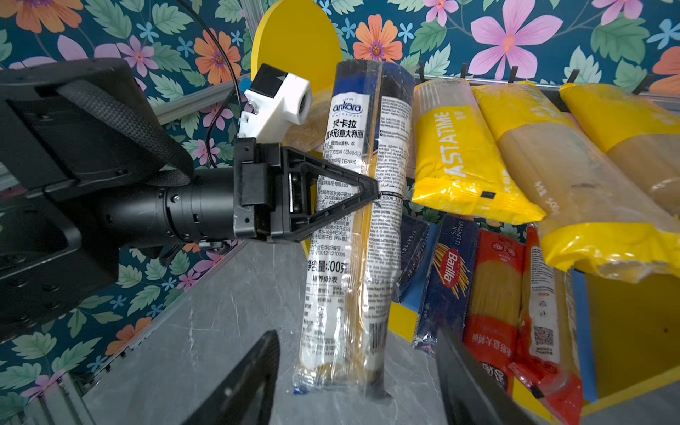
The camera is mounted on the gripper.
<question>To get to the dark navy bag at (x=345, y=121), must the spaghetti box at (x=449, y=272) move right or left in the picture?
Options: right | left</question>
<answer>left</answer>
<question>Okay, so there's the dark navy bag at (x=345, y=121). Is the spaghetti box at (x=449, y=272) farther from the camera than that, or closer?
Options: farther | closer</question>
<answer>farther</answer>
<question>Direction in the image for moving the dark navy bag at (x=345, y=121) to the spaghetti box at (x=449, y=272)? Answer up or down.
Options: down | up</question>
<answer>down</answer>
